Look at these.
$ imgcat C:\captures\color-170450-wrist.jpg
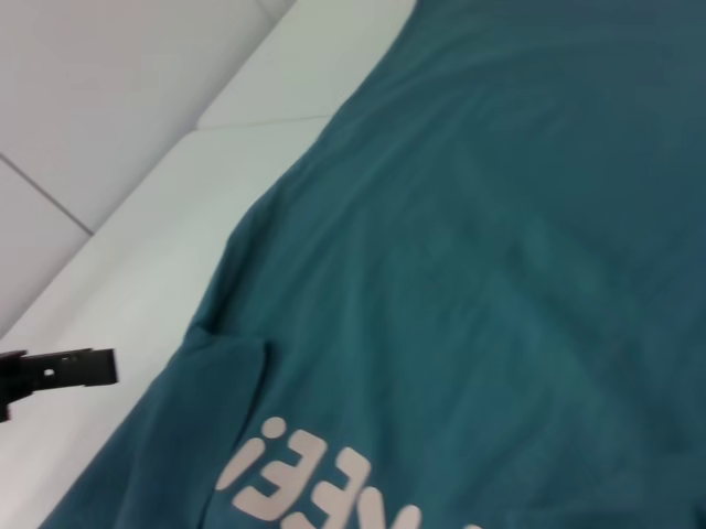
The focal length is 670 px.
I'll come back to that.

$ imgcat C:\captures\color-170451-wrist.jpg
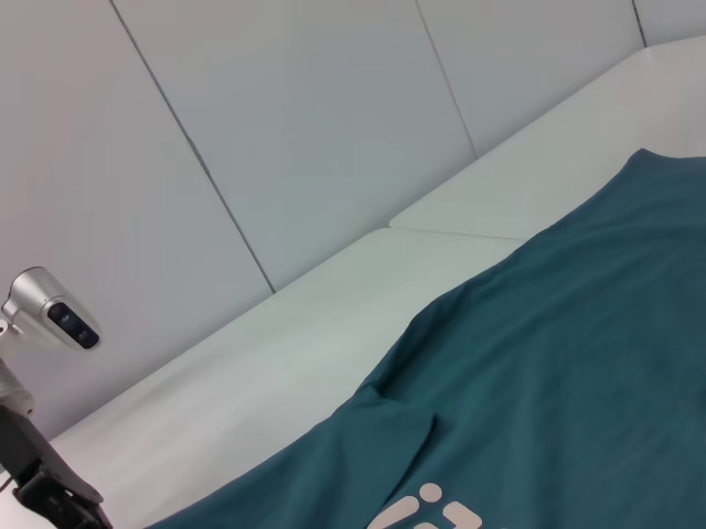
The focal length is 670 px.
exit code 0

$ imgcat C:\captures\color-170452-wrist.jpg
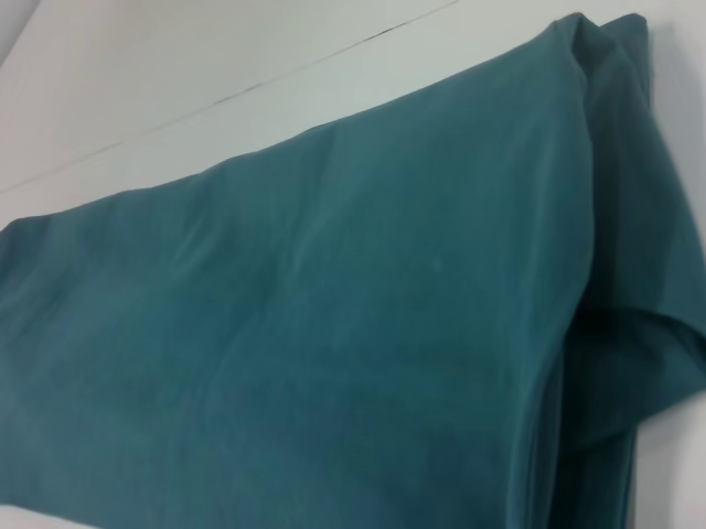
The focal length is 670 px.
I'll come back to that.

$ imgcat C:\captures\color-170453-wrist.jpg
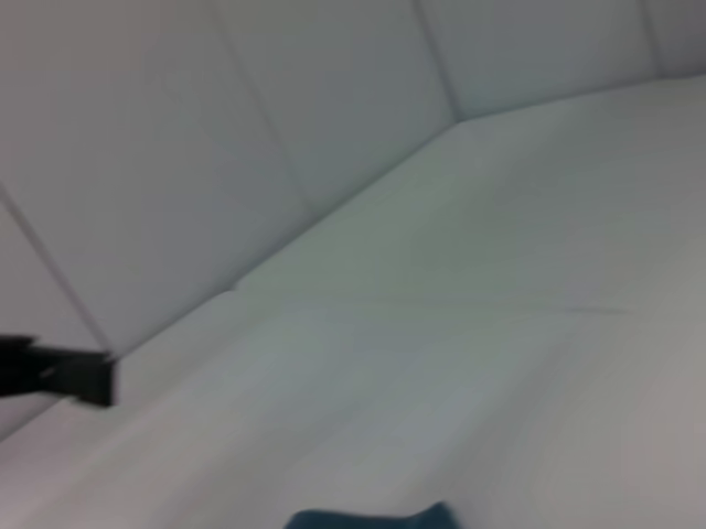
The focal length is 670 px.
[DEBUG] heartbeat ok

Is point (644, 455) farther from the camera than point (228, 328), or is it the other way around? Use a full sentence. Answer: Comparing how far point (644, 455) and point (228, 328) are from the camera, the farther is point (228, 328).
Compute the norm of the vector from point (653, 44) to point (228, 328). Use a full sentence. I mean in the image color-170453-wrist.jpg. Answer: From point (653, 44) to point (228, 328) it is 0.726 m.
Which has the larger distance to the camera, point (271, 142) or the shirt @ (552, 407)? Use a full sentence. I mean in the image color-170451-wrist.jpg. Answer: As for point (271, 142) and the shirt @ (552, 407), the farther away is point (271, 142).
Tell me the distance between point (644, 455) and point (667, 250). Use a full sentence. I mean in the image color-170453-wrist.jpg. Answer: A string stretched from point (644, 455) to point (667, 250) would measure 0.238 m.
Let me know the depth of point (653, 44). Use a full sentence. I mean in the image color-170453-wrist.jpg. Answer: From where the picture was taken, point (653, 44) is about 0.978 m away.
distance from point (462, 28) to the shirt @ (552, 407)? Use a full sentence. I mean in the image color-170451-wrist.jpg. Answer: Taking depth into account, point (462, 28) and the shirt @ (552, 407) are 0.724 m apart.
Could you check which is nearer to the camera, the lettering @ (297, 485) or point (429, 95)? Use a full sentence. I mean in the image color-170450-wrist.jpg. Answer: Of the lettering @ (297, 485) and point (429, 95), the lower depth value goes to the lettering @ (297, 485).
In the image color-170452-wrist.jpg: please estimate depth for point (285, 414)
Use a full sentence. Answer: In camera coordinates, point (285, 414) has a depth of 0.292 m.
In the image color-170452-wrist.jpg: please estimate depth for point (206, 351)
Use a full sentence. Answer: Along the camera's viewing axis, point (206, 351) is 0.348 m out.
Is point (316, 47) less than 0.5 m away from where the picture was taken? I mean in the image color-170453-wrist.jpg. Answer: Nope
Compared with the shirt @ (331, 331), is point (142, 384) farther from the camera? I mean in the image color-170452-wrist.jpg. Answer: Yep
